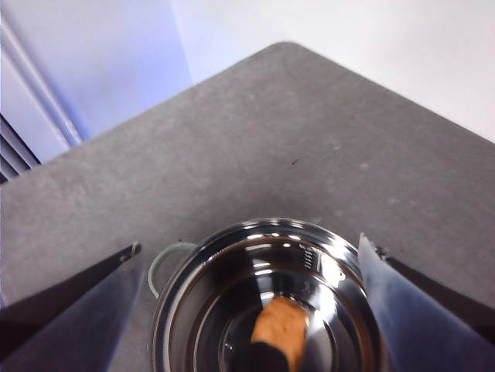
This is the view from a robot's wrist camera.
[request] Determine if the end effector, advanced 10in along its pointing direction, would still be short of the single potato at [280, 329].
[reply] nope
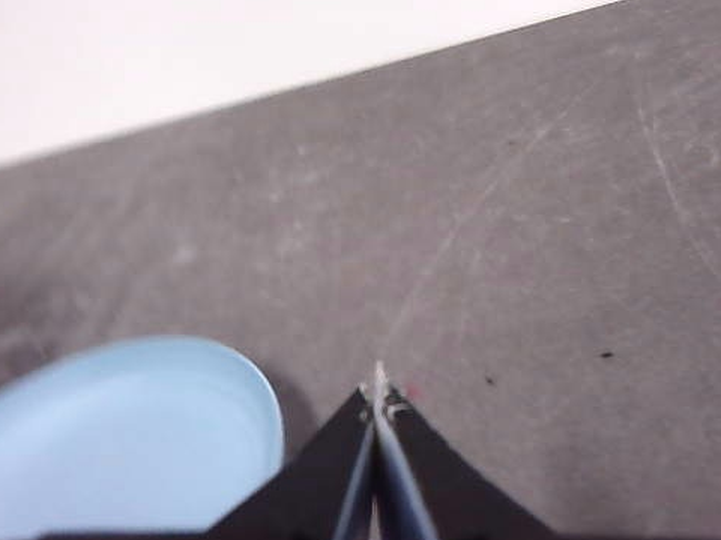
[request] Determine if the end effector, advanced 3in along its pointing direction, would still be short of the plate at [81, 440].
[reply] yep
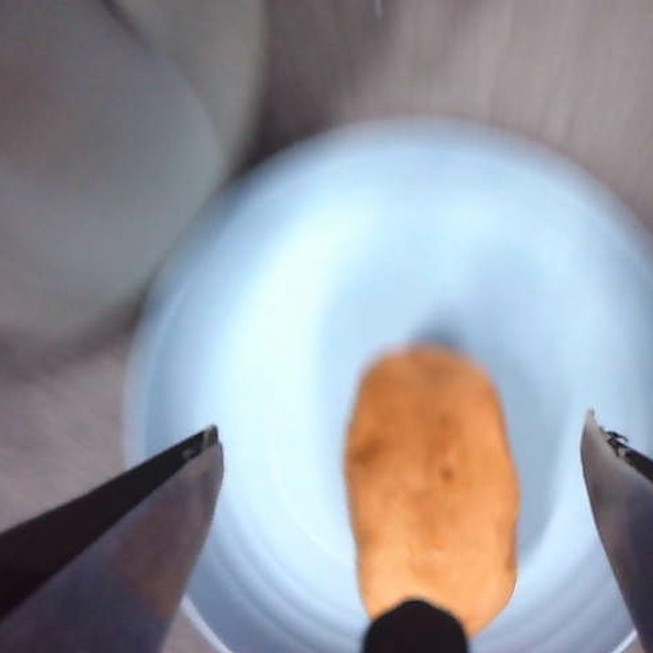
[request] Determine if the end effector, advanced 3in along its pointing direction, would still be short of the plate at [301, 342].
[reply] yep
